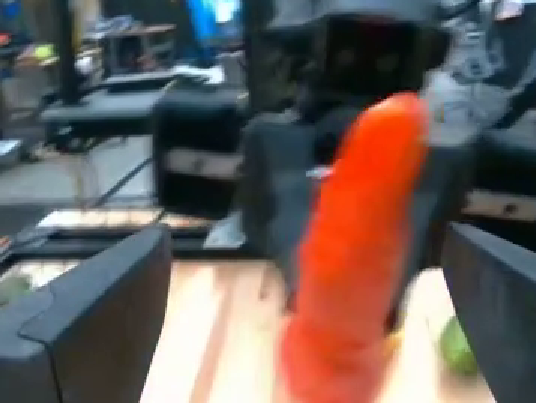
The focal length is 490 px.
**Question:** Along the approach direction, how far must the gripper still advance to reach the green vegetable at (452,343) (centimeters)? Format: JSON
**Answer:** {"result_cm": 24.8}

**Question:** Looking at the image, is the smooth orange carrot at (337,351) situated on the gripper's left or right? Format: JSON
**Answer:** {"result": "right"}

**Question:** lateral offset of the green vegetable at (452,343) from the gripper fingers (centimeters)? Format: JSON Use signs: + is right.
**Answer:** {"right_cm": 15.3}

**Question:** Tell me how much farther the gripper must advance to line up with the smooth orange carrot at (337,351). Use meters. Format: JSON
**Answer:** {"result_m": 0.027}

